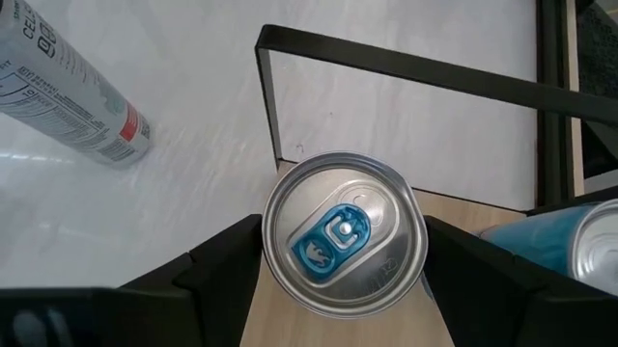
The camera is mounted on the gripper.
required jaw opening for the can at column 344, row 231 ... 4.6 cm
proximity winner the can at column 344, row 231 vs the silver-and-blue canned beverage at column 565, row 239 ... the can
